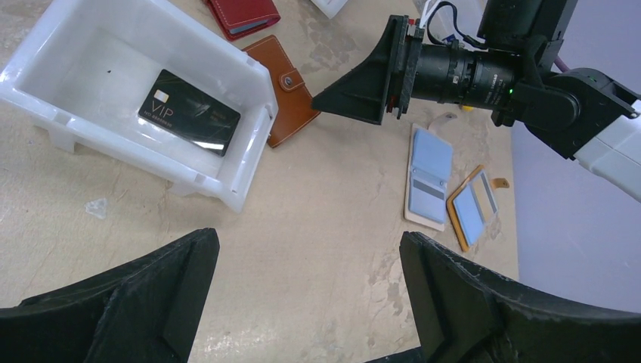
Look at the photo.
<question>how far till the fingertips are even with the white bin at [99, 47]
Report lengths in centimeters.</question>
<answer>approximately 19.3 centimeters</answer>
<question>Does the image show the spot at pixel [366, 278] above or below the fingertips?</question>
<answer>below</answer>
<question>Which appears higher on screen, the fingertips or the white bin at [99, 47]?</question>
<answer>the white bin at [99, 47]</answer>
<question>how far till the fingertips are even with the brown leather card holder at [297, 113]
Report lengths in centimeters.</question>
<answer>approximately 22.8 centimeters</answer>
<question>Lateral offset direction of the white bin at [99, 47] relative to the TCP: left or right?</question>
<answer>left</answer>
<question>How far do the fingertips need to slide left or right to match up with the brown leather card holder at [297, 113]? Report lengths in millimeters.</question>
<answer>left 24 millimeters</answer>
